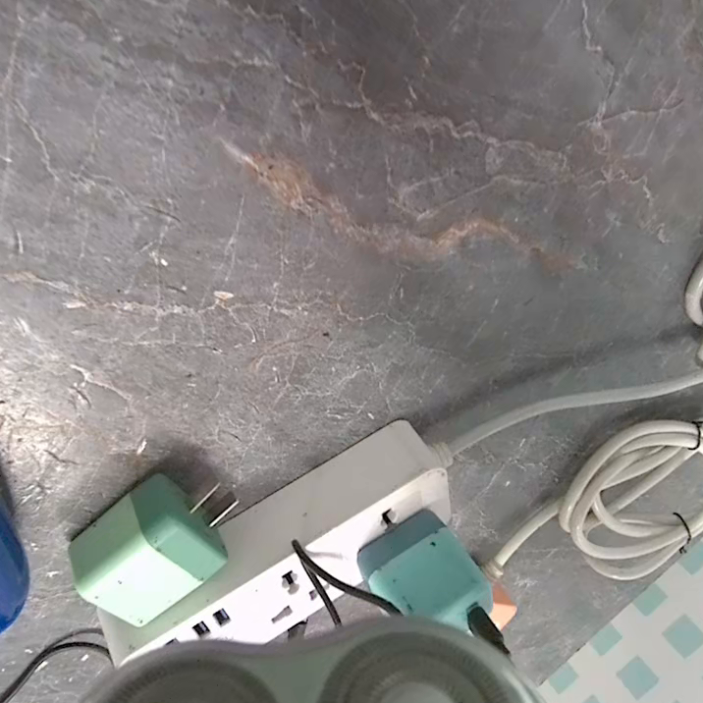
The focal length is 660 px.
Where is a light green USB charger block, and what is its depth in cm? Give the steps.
Position in the image: (149, 550)
Endpoints: (89, 601), (194, 513)
Span in pixels = sqrt((194 - 89)**2 + (601 - 513)**2) = 137 px
Actual span ~ 4.7 cm
Depth = focal length * actual span / span in pixels = 660 * 4.7 / 137 = 22.6 cm
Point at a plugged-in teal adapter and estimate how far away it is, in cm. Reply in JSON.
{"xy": [418, 567], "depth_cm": 27.5}
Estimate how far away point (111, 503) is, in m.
0.248
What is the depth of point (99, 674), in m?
0.306
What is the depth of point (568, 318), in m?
0.310
